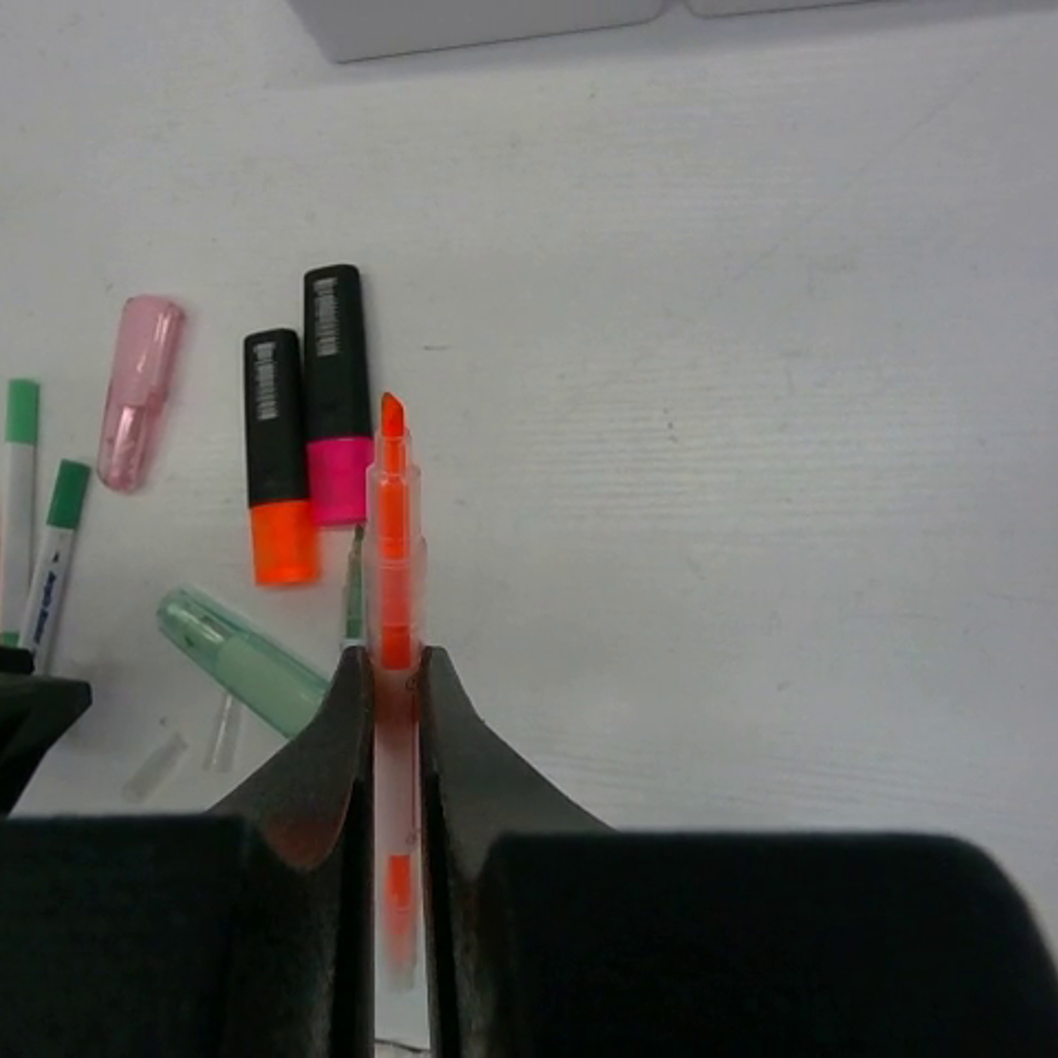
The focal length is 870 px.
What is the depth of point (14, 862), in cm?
3.3
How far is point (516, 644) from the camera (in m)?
0.329
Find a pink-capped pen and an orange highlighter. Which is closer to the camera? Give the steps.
Pink-capped pen: at (150, 329), depth ≈ 37.2 cm
Orange highlighter: at (395, 552), depth ≈ 13.0 cm
Comparison: 13.0 < 37.2
Answer: orange highlighter
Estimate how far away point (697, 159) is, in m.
0.322
